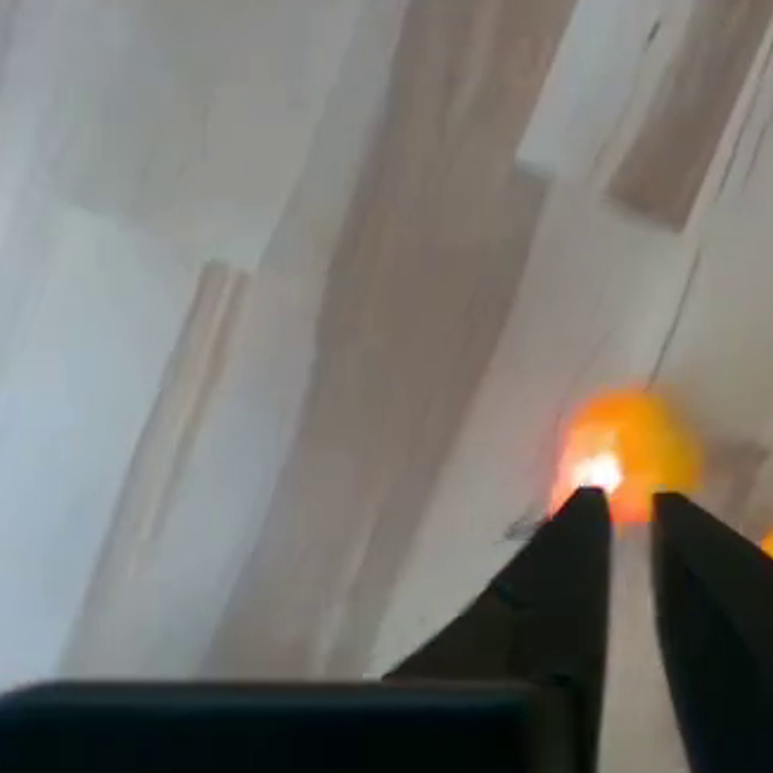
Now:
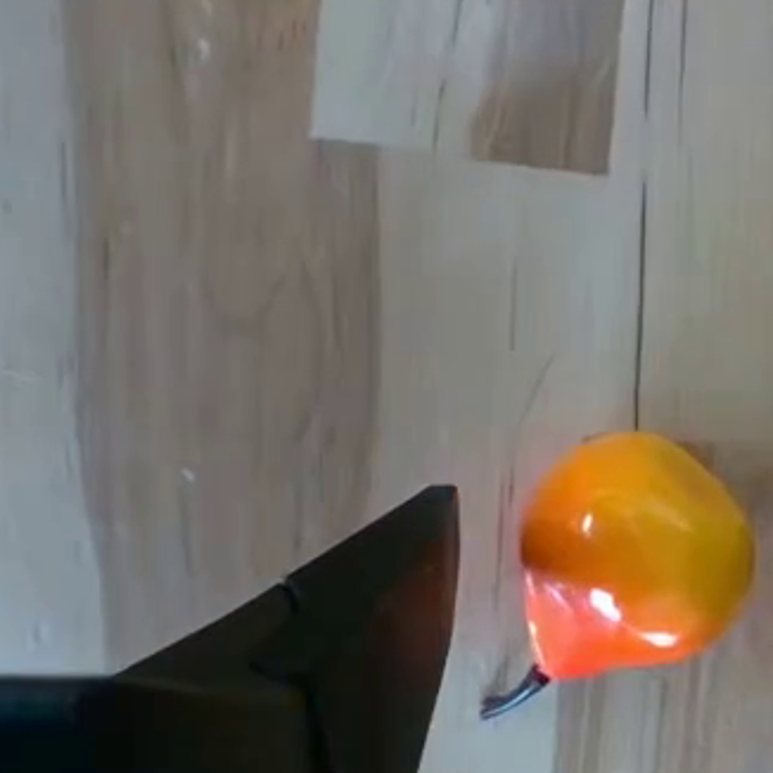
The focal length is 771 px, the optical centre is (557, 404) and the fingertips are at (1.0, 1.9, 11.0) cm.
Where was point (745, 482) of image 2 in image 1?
[707, 448]
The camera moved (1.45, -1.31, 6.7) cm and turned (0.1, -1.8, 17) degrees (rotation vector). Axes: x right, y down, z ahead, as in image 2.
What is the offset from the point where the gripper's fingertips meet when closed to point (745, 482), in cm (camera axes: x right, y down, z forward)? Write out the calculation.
Match in image 1: (707, 448)
Lens distortion: small
With the camera's turn undone = (707, 448) rotated by (-0.1, 1.8, -17) degrees = (739, 400)
Shift in y = 400 − 482 = -82 px
Pixels from centre = 400 − 404 = -4 px
Depth = (focal length × move down − pixels from centre × move ahead) / shift = (771 × (-1.31) − (-4) × 6.7) / (-82) = (-1010.01 − (-26.8)) / (-82) = -983.21 / (-82) = 12.0 cm
Right of the camera = (x − centre x) × depth / focal length = (745 − 557) × 12.0 / 771 = 2.9 cm
Down from the camera = (y − centre y) × depth / focal length = (482 − 404) × 12.0 / 771 = 1.2 cm
From the fingertips = (right, down, depth) − fingertips = (2.9, 1.2, 12.0) − (1.0, 1.9, 11.0) = (1.9, -0.7, 1.0) cm
Would closing now pinch that exact spot? maybe
